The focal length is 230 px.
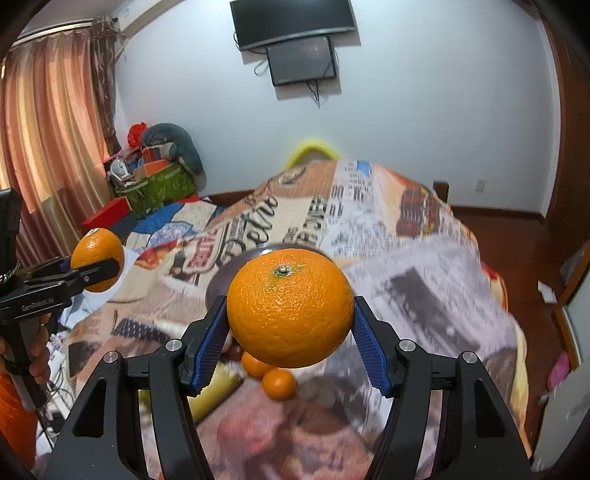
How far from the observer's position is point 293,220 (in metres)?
0.512

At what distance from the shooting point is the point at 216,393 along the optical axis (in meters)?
0.187

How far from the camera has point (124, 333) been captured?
278 millimetres

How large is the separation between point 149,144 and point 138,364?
1.917 m

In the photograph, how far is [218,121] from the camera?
143.3 cm

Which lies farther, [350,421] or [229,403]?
[229,403]

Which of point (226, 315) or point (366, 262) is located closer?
point (226, 315)

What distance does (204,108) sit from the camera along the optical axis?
4.540 feet

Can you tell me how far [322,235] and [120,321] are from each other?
0.435 meters

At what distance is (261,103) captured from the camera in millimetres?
1301

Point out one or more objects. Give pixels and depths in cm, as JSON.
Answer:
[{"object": "bed", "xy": [424, 258], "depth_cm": 33.1}]

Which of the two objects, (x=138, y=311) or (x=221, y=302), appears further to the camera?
(x=138, y=311)

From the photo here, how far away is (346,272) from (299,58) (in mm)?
1320

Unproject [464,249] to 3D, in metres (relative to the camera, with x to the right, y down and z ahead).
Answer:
(0.338, 0.009, 0.341)

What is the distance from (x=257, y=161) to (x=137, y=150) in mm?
1051

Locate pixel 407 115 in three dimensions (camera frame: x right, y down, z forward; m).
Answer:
(0.747, -0.807, 1.118)

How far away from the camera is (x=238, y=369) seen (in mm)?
231

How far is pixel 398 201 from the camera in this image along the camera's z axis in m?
0.529
